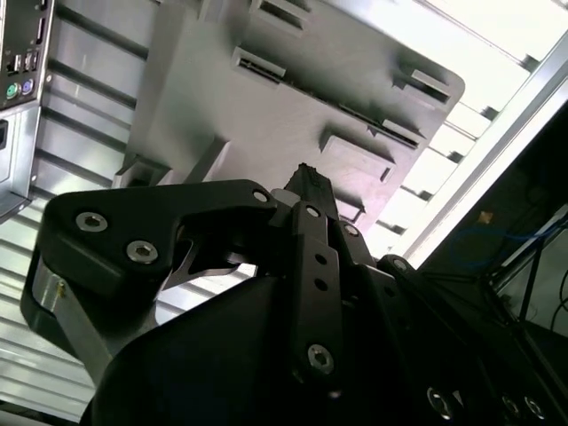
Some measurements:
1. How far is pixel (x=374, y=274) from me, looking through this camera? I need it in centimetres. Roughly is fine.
Depth: 10 cm.
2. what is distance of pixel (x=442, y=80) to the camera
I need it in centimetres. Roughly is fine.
Its depth is about 25 cm.
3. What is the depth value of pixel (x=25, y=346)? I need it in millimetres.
About 430 mm from the camera.
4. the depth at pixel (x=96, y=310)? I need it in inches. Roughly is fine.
The depth is 3 in.
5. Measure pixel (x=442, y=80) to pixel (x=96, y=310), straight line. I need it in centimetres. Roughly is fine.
My estimate is 26 cm.
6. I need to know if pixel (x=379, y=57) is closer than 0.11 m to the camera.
no
